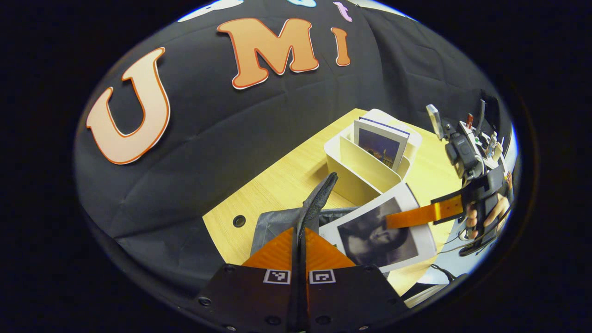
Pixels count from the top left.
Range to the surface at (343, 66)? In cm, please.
About 57.2 cm.
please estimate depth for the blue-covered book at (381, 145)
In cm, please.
About 36.5 cm.
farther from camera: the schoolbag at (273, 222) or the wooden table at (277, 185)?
The wooden table.
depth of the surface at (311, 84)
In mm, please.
About 518 mm.
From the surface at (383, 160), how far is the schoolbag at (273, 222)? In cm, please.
About 40.1 cm.
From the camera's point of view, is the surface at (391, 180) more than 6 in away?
Yep.
